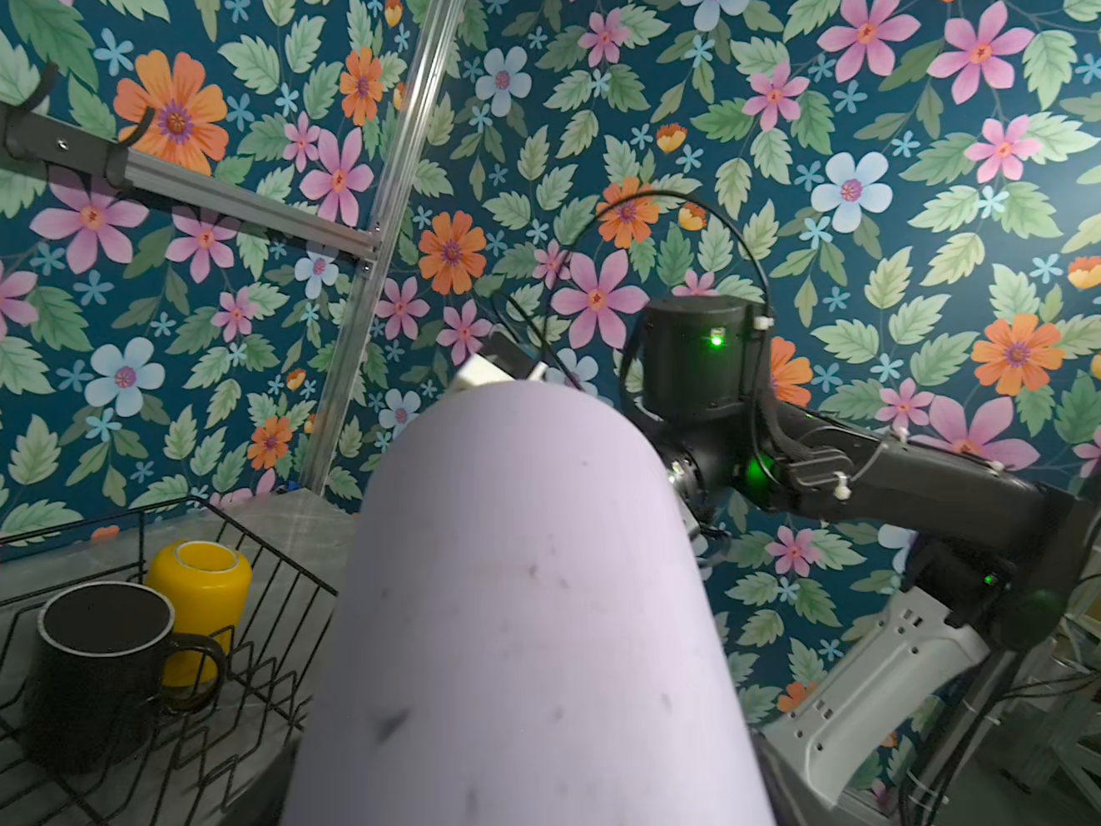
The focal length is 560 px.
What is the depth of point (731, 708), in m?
0.08
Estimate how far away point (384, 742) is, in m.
0.07
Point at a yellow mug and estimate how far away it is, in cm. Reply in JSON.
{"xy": [197, 574], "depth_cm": 47.0}
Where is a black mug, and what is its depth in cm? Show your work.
Pixel: (109, 639)
Edges: (56, 596), (147, 737)
Size in the image = √((147 - 56)² + (737 - 596)²) = 168 px
Actual size ≈ 11.9 cm
Depth = focal length × actual size / size in the image = 560 × 11.9 / 168 = 39.7 cm
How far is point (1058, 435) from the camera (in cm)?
65.8
